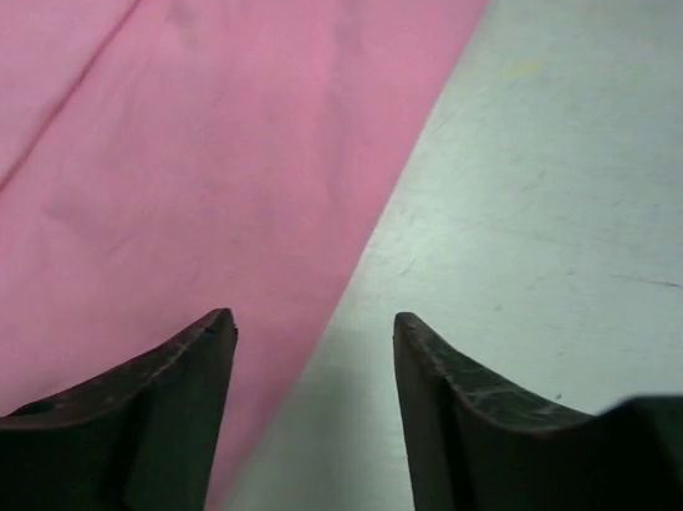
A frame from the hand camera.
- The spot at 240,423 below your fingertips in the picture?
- yes
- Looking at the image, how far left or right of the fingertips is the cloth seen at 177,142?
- left 2.1 inches
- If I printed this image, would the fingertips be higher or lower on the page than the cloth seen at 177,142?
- lower
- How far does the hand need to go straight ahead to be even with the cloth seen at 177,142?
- approximately 2.8 inches
